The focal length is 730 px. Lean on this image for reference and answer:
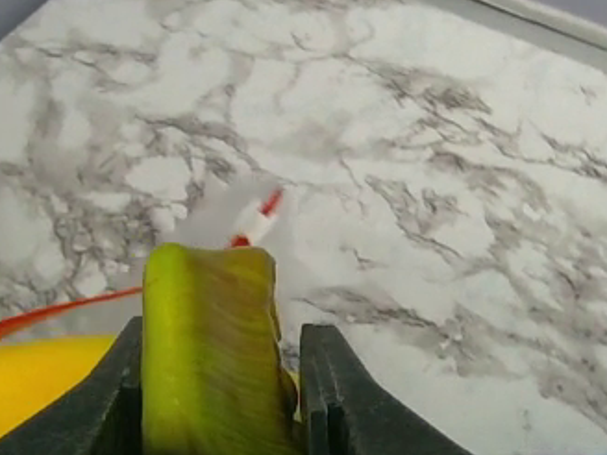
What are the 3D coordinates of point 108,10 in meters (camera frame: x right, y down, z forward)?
(-0.183, -0.203, 0.677)

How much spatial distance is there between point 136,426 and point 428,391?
345 millimetres

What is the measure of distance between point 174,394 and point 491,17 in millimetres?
536

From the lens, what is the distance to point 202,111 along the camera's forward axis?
580mm

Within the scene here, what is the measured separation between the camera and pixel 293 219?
1.660 ft

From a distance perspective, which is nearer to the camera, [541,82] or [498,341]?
[498,341]

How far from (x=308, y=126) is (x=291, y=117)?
17mm

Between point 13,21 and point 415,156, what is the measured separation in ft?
1.481

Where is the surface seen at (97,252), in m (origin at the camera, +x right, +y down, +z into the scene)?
(-0.150, 0.018, 0.523)

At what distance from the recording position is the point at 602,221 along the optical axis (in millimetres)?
460

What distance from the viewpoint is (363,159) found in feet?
1.713

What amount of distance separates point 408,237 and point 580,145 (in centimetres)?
13.2

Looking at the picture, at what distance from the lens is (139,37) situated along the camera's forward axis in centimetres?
64.6

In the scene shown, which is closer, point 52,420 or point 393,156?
point 52,420

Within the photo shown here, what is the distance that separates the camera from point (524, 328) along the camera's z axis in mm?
431

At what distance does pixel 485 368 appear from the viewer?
42.2 centimetres

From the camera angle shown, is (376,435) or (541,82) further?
(541,82)

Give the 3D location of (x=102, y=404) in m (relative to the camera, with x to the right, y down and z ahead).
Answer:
(-0.027, 0.024, 0.096)

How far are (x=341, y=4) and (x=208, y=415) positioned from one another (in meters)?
0.561

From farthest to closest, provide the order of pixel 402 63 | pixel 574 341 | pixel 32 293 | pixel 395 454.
pixel 402 63
pixel 32 293
pixel 574 341
pixel 395 454

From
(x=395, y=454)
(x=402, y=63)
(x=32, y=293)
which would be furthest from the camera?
(x=402, y=63)

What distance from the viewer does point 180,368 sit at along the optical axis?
0.106 metres

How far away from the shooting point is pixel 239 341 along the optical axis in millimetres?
115
